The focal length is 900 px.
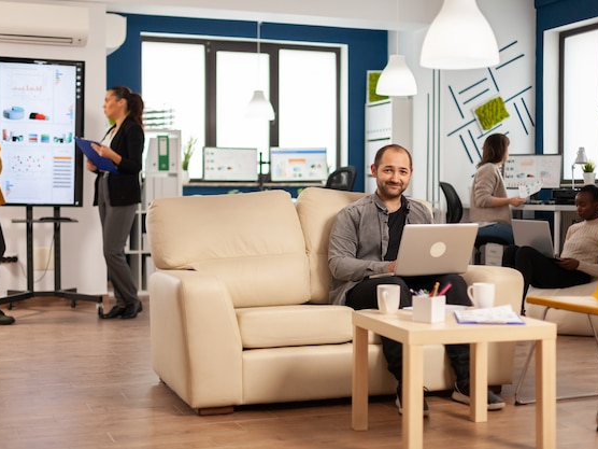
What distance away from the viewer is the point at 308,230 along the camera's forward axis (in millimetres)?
4106

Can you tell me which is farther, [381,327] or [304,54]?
[304,54]

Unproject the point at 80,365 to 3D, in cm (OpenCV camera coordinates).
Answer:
(-109, 70, 444)

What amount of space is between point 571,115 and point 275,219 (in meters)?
5.67

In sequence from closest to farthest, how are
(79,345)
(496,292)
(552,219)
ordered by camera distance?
(496,292) < (79,345) < (552,219)

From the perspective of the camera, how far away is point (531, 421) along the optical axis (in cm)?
334

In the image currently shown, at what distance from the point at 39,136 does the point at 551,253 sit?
3.62m

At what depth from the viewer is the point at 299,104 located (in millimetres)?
9961

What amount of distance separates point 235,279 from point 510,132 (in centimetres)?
571

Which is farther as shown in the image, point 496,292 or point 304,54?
point 304,54

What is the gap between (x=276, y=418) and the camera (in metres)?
3.39

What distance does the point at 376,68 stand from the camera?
32.7ft

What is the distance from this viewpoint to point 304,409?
3.53 meters

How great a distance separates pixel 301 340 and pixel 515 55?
6.15 meters

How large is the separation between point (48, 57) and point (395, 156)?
154 inches

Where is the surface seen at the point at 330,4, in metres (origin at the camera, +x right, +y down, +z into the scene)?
(0.28, -1.95, 7.95)

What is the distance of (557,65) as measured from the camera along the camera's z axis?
29.4ft

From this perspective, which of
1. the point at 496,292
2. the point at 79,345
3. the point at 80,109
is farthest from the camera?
the point at 80,109

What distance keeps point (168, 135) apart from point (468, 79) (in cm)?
299

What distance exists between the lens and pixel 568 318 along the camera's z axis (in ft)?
17.6

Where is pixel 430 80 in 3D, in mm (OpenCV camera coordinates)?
(1290, -1411, 8780)

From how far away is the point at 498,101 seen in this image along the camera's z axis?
8.85m

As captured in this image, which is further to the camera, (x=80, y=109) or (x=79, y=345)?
(x=80, y=109)
